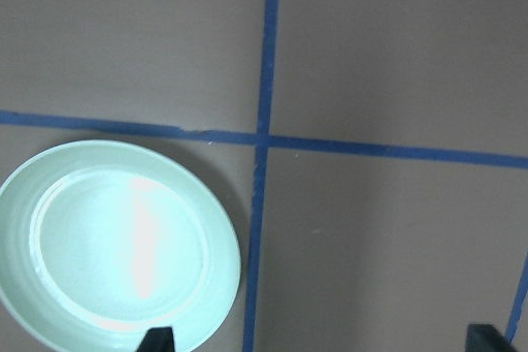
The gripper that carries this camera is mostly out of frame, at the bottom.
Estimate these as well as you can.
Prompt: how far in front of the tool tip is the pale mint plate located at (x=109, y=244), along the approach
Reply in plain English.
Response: 232 millimeters forward.

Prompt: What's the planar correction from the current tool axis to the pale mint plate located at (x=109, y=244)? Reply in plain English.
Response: Move 160 millimeters left and 30 millimeters down.

